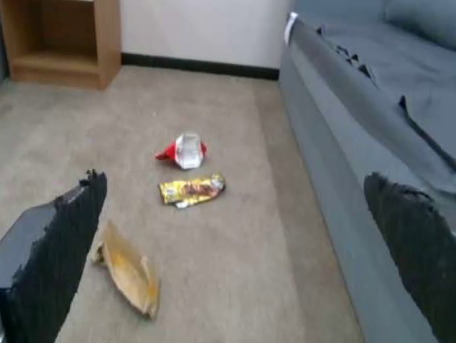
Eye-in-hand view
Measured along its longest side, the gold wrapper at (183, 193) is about 7.2 inches.
